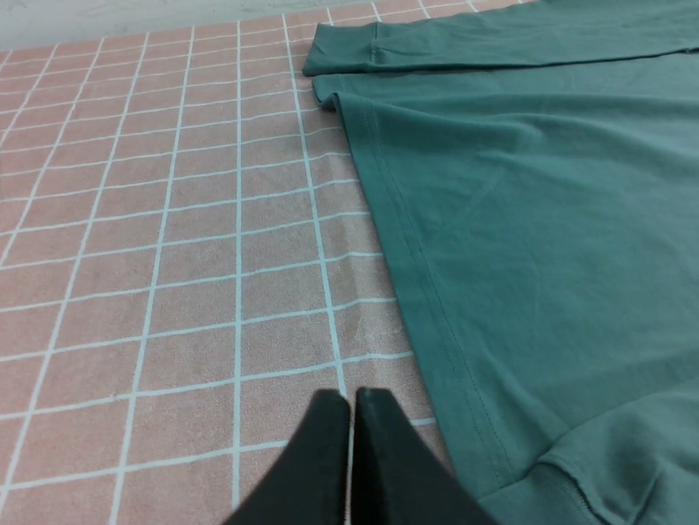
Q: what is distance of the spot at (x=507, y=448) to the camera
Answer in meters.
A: 0.266 m, roughly.
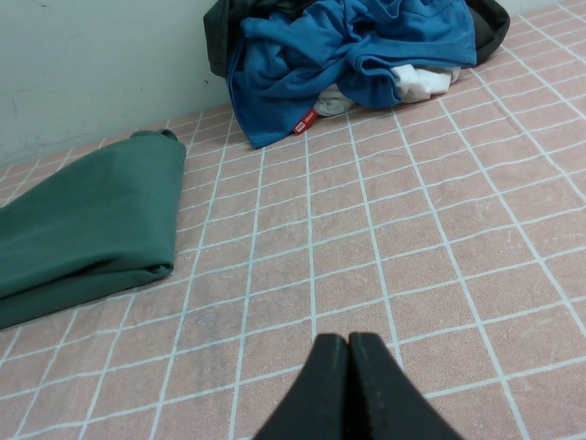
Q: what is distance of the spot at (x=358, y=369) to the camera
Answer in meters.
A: 0.096 m, roughly.
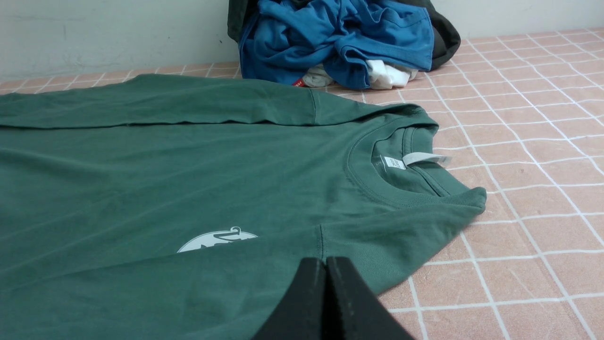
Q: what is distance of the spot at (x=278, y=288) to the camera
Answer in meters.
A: 0.286 m, roughly.
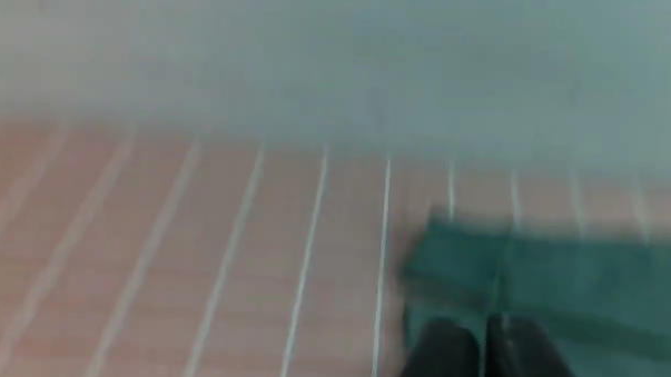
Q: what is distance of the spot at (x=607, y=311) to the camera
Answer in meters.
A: 0.496 m, roughly.
